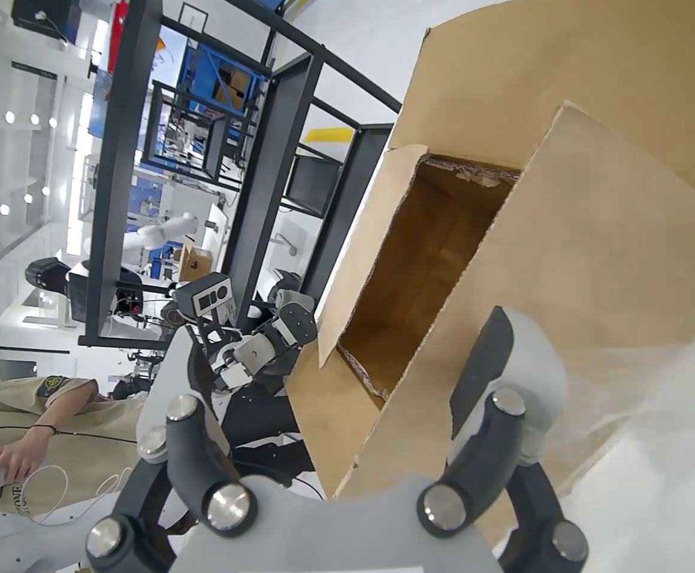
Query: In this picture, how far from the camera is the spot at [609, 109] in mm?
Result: 150
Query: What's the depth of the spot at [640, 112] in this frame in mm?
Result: 137
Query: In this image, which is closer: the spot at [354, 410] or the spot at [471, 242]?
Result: spot at [354, 410]
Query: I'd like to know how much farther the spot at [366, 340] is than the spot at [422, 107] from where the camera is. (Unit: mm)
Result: 112
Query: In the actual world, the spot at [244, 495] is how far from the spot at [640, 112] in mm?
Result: 237
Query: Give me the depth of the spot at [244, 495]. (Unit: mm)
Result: 56
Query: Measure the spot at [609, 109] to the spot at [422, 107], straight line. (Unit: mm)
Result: 168
